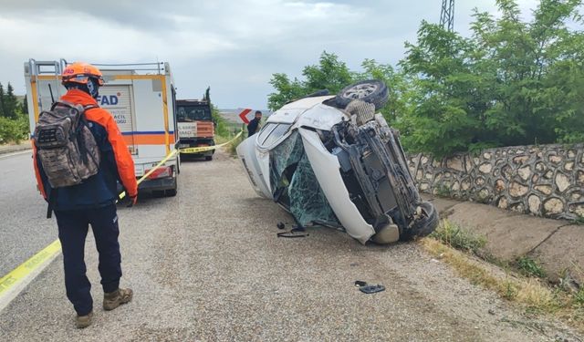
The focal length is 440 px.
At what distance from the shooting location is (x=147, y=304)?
402 cm

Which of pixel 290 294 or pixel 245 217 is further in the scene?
pixel 245 217

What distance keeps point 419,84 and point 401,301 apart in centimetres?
668

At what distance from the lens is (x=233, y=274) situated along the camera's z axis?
15.6 feet

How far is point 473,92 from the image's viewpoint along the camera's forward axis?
365 inches

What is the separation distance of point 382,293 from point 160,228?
13.1 ft

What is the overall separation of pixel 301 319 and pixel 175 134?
775cm

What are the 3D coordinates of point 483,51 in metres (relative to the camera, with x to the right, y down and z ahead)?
(3.88, -2.43, 9.02)

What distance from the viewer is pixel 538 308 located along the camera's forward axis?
145 inches

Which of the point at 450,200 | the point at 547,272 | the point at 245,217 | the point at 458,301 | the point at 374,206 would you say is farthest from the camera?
the point at 450,200

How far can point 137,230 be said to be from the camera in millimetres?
6797

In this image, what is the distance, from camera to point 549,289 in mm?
4961

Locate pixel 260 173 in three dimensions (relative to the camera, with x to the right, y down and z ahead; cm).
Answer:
(-53, 5, 754)

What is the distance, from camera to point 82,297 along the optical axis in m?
3.58

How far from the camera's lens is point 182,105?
2009 centimetres

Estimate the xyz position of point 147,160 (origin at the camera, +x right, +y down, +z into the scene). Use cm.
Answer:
(-288, -20, 887)

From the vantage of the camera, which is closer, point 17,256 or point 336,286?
point 336,286

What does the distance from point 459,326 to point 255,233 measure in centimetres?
348

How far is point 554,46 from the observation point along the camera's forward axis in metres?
7.93

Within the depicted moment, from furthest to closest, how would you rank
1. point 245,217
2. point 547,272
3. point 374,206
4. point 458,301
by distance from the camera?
point 245,217
point 547,272
point 374,206
point 458,301

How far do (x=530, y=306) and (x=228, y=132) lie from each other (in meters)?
33.7

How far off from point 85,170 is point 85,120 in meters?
0.41

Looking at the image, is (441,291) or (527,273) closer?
(441,291)
